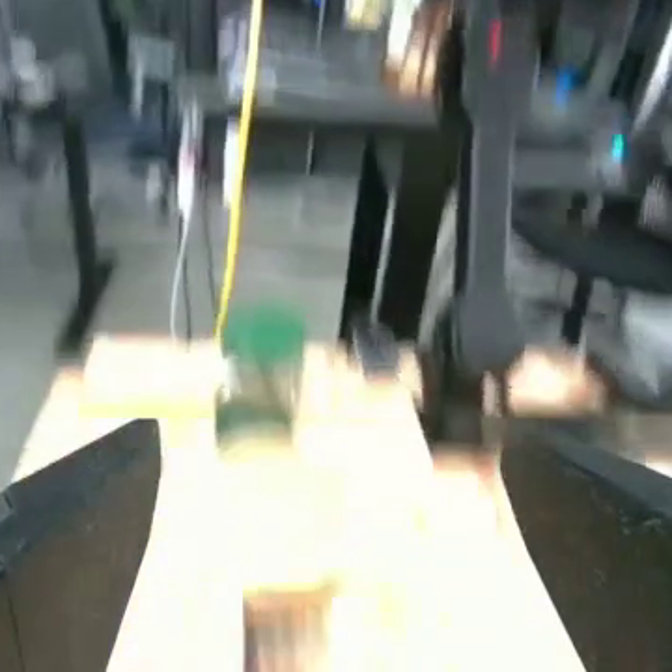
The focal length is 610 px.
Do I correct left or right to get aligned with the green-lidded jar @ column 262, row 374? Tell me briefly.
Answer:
Left, judging by the image.
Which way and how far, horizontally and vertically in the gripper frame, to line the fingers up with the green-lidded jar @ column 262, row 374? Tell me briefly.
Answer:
It's 11 mm left and 63 mm down.
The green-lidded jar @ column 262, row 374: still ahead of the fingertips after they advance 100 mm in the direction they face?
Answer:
yes
